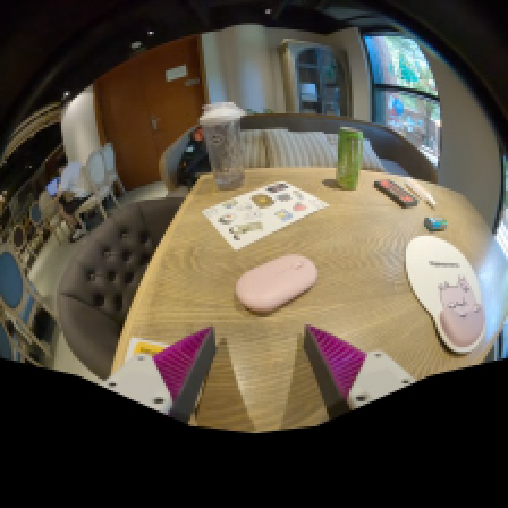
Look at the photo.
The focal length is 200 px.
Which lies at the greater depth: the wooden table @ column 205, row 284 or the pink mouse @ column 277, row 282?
The wooden table
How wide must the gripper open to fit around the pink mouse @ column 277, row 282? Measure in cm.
5.7 cm
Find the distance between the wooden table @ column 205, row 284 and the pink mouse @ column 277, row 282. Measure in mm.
100 mm
